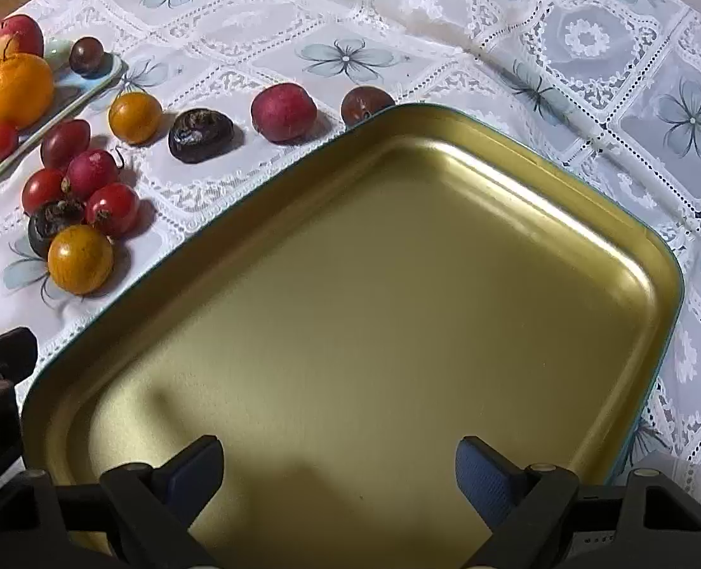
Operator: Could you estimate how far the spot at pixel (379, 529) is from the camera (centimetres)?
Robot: 17.9
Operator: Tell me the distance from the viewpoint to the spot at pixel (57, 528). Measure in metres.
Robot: 0.057
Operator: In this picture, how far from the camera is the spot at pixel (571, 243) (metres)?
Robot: 0.262
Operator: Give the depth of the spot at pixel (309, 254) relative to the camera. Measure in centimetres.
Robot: 25.2
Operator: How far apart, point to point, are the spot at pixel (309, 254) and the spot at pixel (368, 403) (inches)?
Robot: 3.4
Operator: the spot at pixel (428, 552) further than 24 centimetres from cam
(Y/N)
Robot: N
